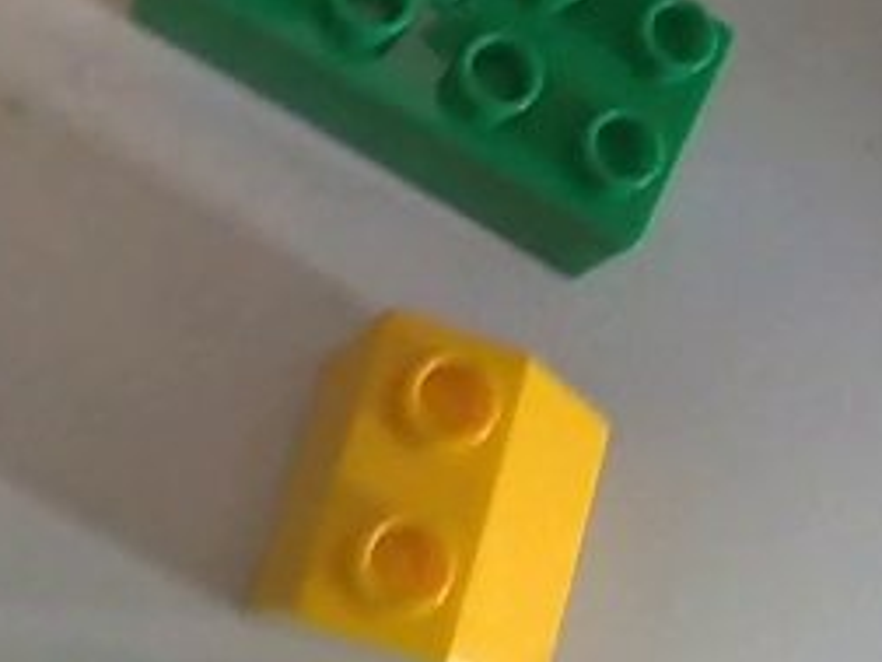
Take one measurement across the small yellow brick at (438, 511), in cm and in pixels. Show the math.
True size ~ 3.1 cm
Edges: (391, 653), (495, 341)
Size in the image = sqrt((495 - 391)**2 + (653 - 341)**2) = 329 px
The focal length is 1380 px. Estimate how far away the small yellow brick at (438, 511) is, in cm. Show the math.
Depth = focal length * true size / size in the image = 1380 * 3.1 / 329 = 13.0 cm
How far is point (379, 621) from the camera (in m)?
0.129
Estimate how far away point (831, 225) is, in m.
0.186
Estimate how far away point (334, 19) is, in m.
0.146
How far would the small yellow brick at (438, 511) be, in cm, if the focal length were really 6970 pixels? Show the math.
Depth = focal length * true size / size in the image = 6970 * 3.1 / 329 = 65.7 cm
